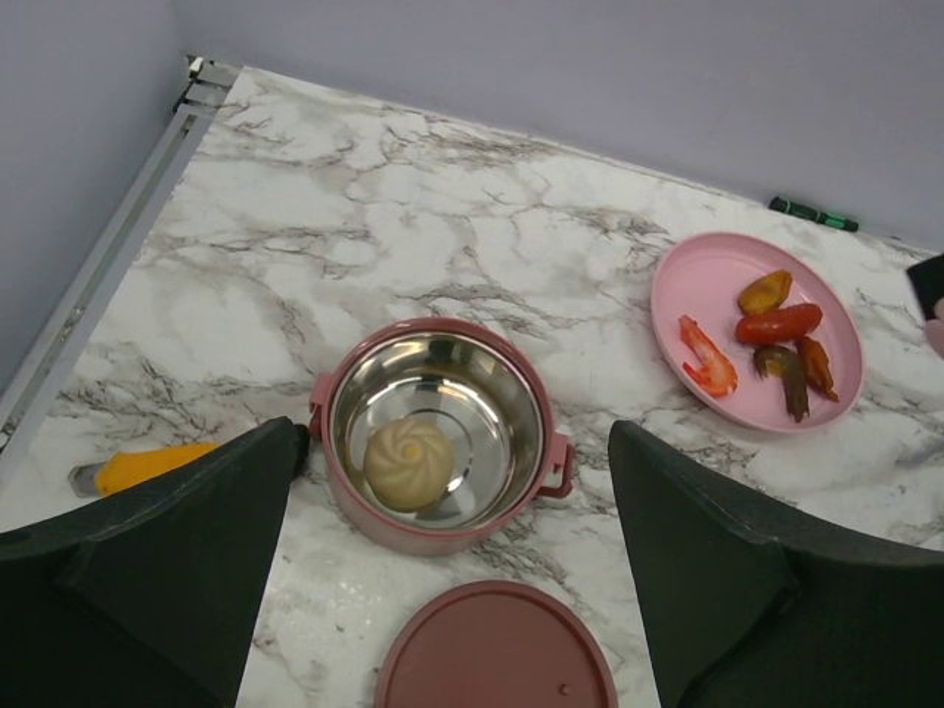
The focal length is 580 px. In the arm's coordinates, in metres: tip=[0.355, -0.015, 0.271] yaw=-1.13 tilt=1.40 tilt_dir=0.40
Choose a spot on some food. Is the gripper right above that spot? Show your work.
Food: at (716, 376)
Where the gripper would land: (386, 587)
Error right in the picture ≈ 0.256 m
Error up in the picture ≈ 0.167 m
Picture right, in the arm's axes = (cos(yaw), sin(yaw)) = (cos(-1.13), sin(-1.13)) = (0.427, -0.904)
Picture up, in the arm's axes = (-sin(yaw), cos(yaw)) = (0.904, 0.427)
Move = error right × picture right + error up × picture up = 0.256 × (0.427, -0.904) + 0.167 × (0.904, 0.427) = (0.260, -0.160) m
Goal = tip + move = (0.355, -0.015) + (0.260, -0.160) = (0.615, -0.175) m
Distance to move = √(0.260² + (-0.160)²) = 0.305 m
Lined up (within 0.02 m)? 0.305 ≥ 0.02, so no
